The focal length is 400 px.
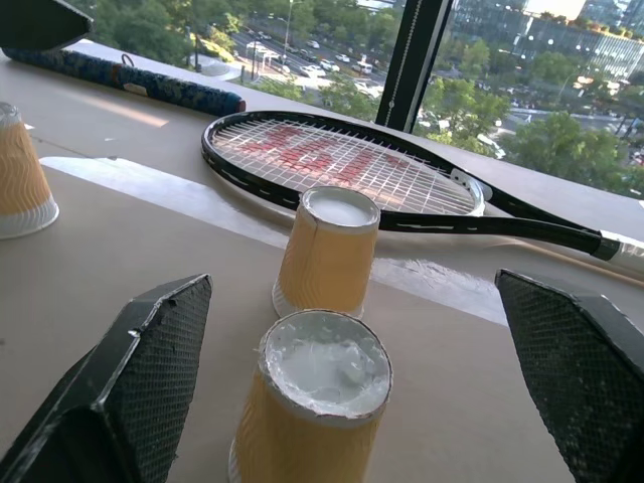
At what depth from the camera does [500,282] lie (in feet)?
0.33

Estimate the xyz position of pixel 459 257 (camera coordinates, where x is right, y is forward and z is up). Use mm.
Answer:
(132, 367, -15)

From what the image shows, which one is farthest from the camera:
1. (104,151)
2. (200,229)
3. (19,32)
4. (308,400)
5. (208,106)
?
(208,106)

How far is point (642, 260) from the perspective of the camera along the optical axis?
14.52 inches

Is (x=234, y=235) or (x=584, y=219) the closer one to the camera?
(x=234, y=235)

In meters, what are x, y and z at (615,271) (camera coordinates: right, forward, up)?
(0.292, 0.382, -0.030)

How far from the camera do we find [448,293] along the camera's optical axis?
0.32 m

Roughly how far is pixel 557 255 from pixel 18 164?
0.47 meters

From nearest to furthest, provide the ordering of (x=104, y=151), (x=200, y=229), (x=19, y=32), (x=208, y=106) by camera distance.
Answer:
(x=19, y=32) → (x=200, y=229) → (x=104, y=151) → (x=208, y=106)

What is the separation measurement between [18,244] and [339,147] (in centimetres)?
36.0

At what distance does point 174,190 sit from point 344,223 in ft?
0.69

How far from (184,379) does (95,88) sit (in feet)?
2.05

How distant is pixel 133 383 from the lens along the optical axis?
0.07 m

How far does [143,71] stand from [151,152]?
7.81 inches

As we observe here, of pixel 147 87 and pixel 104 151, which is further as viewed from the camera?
pixel 147 87

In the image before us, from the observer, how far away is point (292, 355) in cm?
15.4

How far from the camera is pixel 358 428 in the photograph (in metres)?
0.14

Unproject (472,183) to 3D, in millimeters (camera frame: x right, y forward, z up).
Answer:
(182, 464, 67)

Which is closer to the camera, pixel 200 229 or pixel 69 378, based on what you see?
pixel 69 378

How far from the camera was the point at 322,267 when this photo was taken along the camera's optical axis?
25.5 centimetres

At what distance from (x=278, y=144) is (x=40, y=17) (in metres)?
0.31

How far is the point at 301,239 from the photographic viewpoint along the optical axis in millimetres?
259

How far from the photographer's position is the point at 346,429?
0.447 ft
